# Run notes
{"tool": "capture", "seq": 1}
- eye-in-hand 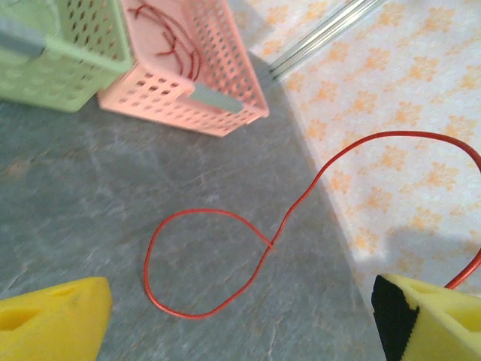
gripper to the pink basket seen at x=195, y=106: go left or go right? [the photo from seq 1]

left

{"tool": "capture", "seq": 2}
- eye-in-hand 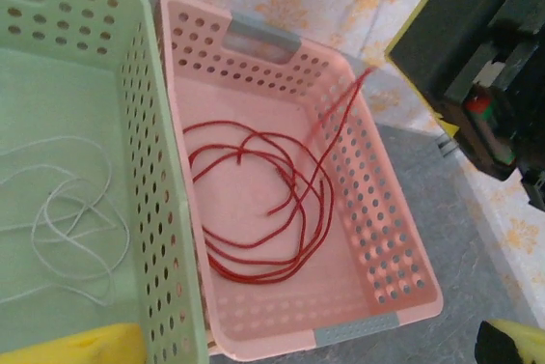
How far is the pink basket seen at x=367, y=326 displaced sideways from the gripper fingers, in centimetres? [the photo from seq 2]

right by 4.0 cm

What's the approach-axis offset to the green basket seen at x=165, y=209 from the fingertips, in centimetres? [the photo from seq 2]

14.0 cm

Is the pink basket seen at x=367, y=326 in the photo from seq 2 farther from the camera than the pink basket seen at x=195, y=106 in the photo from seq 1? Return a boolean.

false

